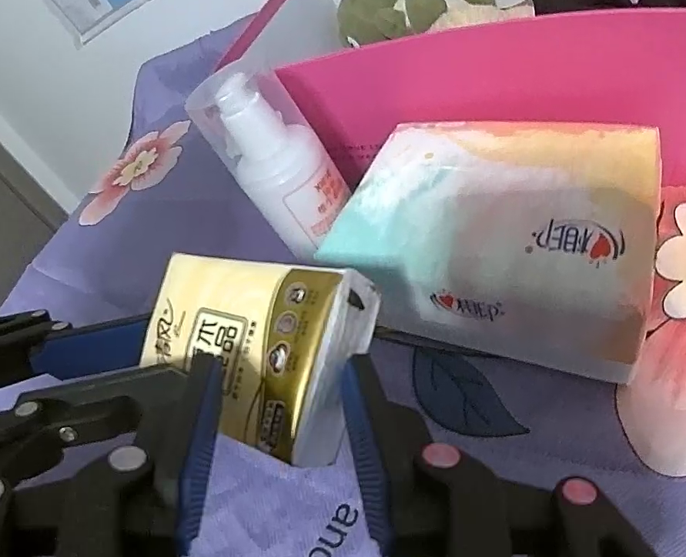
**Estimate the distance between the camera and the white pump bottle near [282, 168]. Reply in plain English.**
The camera is 20.7 cm from the white pump bottle near [282, 168].

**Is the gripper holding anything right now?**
Yes, a small yellow and gold packet is between its jaws.

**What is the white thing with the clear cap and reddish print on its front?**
A pump bottle

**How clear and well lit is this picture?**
It is fairly well lit and mostly in focus, though a bit soft and grainy.

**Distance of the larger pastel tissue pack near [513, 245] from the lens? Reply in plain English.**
Somewhere near 14.5 cm.

